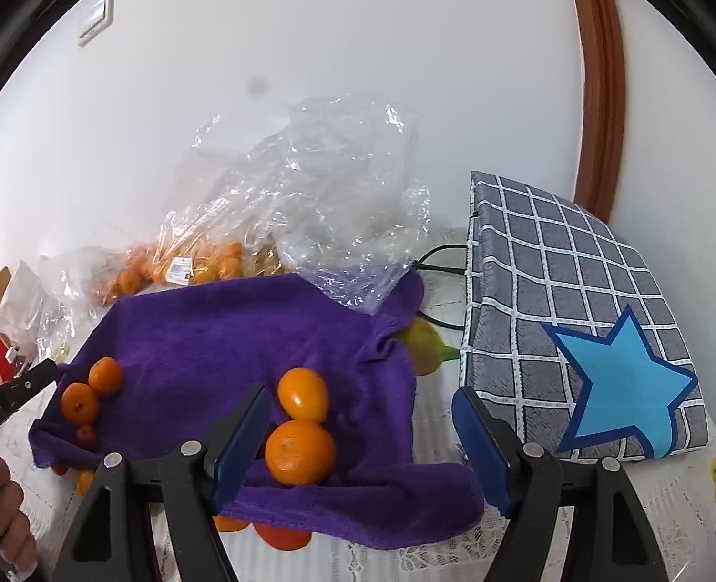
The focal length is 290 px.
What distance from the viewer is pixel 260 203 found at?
0.354 m

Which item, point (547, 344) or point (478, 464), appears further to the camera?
point (547, 344)

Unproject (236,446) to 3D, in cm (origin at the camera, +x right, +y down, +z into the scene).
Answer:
(-3.6, 4.4, 7.1)

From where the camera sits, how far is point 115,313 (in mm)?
270

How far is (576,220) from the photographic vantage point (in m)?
0.271

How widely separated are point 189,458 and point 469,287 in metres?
0.241

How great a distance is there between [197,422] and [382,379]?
14.3 cm

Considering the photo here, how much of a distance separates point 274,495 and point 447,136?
444mm

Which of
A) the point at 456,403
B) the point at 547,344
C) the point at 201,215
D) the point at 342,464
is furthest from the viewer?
the point at 201,215

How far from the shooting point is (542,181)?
399mm

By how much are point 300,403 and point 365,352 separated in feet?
0.175

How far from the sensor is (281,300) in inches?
11.01

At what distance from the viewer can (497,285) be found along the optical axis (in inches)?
8.71

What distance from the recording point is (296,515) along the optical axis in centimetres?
11.2

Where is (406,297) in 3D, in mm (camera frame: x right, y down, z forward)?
(41, 5, 250)

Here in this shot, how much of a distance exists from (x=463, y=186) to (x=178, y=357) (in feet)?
1.437

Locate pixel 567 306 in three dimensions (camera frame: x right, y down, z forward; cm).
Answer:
(18.6, 1.0, 21.2)

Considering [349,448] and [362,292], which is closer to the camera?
[349,448]

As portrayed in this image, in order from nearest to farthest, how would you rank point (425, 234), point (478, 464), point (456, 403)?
point (478, 464)
point (456, 403)
point (425, 234)

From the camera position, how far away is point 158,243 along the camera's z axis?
1.276 feet

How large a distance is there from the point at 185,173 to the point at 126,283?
0.643ft

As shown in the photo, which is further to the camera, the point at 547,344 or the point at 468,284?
the point at 468,284

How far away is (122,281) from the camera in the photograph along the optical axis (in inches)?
13.87
